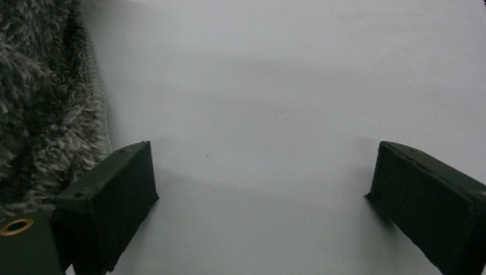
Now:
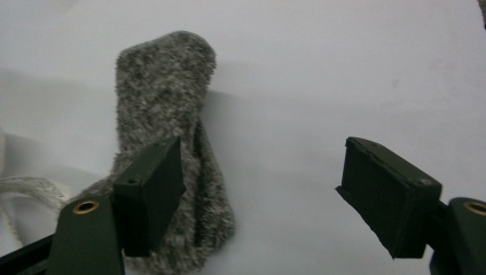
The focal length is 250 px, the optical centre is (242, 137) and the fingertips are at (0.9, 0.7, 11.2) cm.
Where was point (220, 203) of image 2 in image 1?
[86, 136]
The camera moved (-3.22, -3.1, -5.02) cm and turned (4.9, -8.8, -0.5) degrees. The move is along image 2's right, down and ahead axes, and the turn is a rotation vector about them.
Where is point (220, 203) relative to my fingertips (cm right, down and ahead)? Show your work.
Match in image 1: (86, 136)
Lens distortion: small
Without the rotation = (86, 136) rotated by (-4.9, 8.8, 0.5) degrees = (135, 156)
Disparity in x = 135 - 220 = -85 px
Pixels from centre = 135 - 242 = -107 px
Depth = (focal length × move right - pixels from centre × move ahead) / disparity = (250 × (-3.22) - (-107) × (-5.02)) / (-85) = (-805 - 537.14) / (-85) = -1342.14 / (-85) = 15.8 cm
Right of the camera = (x - centre x) × depth / focal length = (220 - 242) × 15.8 / 250 = -1.4 cm
Down from the camera = (y - centre y) × depth / focal length = (203 - 137) × 15.8 / 250 = 4.2 cm
From the fingertips = (right, down, depth) - fingertips = (-1.4, 4.2, 15.8) - (0.9, 0.7, 11.2) = (-2.3, 3.5, 4.6) cm
Would closing now pinch that exact spot? no
